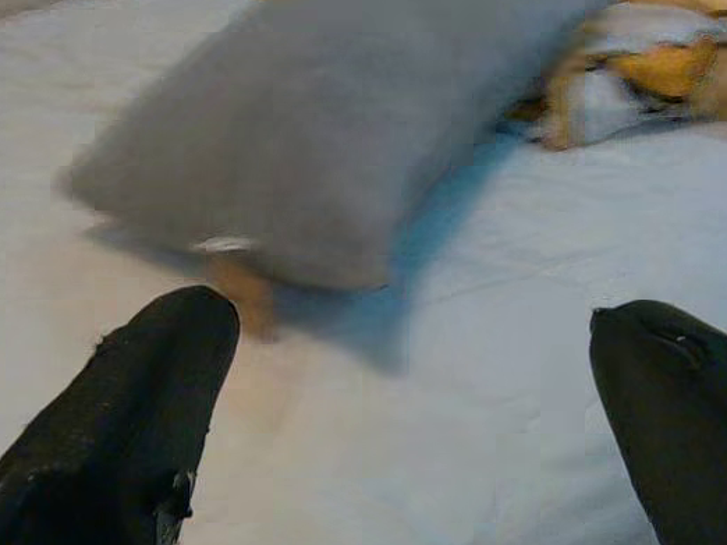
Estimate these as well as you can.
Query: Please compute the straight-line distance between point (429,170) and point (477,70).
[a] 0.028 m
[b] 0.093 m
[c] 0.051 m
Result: [b]
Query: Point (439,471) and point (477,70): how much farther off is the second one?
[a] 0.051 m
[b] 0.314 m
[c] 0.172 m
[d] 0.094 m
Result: [d]
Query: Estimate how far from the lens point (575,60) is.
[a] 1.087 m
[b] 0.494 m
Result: [b]
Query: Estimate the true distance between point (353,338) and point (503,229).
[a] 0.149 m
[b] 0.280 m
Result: [a]
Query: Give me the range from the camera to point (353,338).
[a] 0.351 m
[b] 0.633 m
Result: [a]
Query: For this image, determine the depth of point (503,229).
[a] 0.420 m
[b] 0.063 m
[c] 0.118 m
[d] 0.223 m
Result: [a]
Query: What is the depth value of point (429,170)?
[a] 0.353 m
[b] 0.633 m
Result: [a]
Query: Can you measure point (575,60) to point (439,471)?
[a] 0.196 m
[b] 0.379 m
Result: [b]
